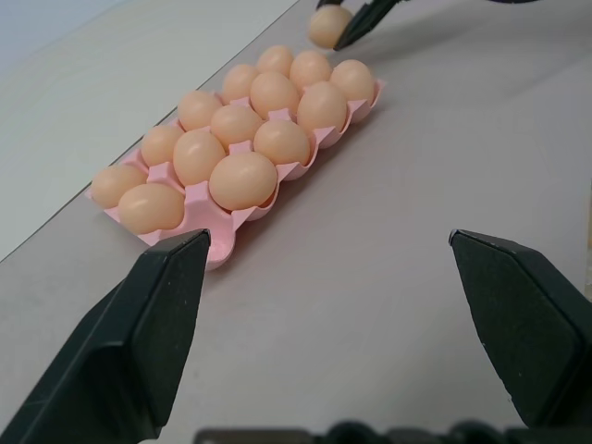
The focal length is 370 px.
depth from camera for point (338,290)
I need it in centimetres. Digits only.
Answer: 21.4
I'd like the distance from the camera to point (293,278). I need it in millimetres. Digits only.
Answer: 225
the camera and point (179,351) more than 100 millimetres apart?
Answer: Nope.
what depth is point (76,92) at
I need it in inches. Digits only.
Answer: 19.3
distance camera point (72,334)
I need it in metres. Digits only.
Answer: 0.062
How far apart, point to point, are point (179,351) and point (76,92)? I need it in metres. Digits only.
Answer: 0.536
